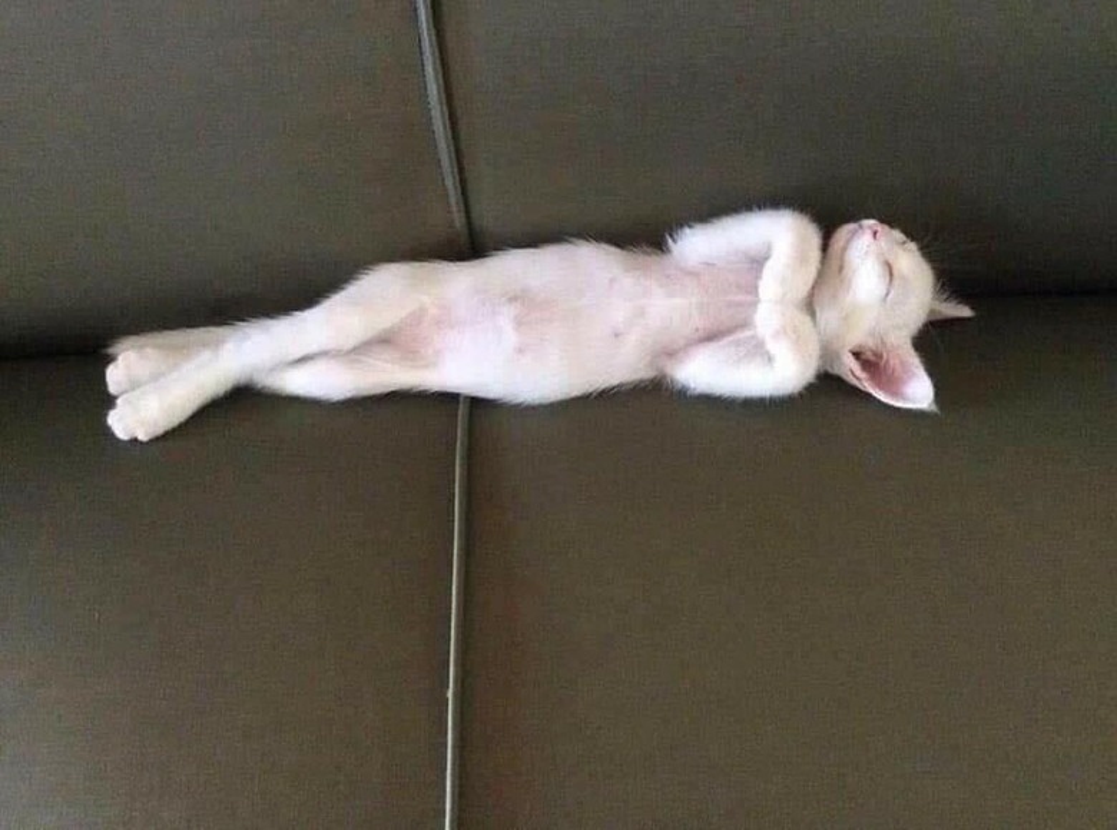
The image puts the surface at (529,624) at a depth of 63.5 centimetres.
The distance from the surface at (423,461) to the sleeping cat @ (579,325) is 10.5 centimetres.
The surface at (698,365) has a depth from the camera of 73.2 centimetres.
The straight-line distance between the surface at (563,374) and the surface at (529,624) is 13.1 centimetres.
